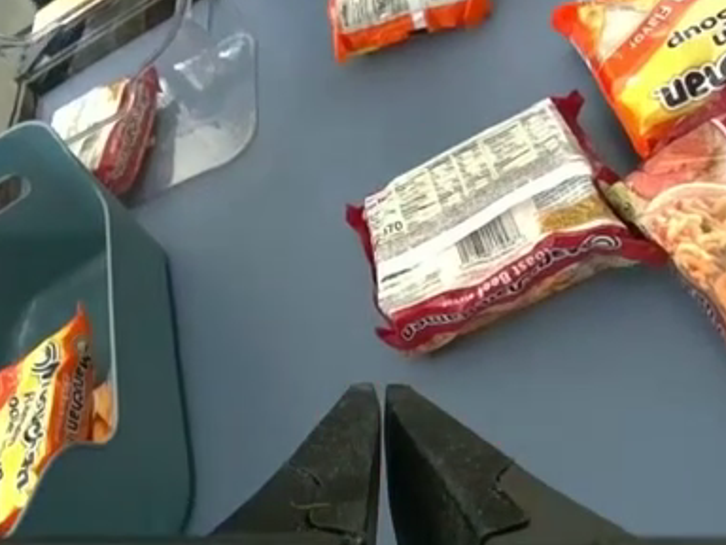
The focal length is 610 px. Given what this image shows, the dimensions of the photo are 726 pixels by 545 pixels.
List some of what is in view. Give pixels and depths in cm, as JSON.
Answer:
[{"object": "blue bin", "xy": [121, 362], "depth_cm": 30.6}]

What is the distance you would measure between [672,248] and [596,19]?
0.488 feet

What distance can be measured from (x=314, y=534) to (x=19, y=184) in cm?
43.4

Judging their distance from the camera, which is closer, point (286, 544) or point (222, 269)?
point (286, 544)

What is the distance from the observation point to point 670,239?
0.253 meters

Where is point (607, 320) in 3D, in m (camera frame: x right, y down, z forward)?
(0.111, 0.022, 0.284)

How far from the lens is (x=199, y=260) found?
419 millimetres

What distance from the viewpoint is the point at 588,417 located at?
269 millimetres

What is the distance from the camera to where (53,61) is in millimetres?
635

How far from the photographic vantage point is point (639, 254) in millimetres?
269

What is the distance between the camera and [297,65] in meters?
0.472

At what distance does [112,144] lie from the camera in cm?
46.9

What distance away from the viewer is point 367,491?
0.066 m

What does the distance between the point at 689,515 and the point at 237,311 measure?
0.856ft

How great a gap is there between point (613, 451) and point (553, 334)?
5.9 centimetres

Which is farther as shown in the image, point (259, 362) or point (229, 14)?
point (229, 14)

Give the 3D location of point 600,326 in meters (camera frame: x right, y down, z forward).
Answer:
(0.107, 0.025, 0.285)

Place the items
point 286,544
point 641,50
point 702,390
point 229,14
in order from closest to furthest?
point 286,544 < point 702,390 < point 641,50 < point 229,14
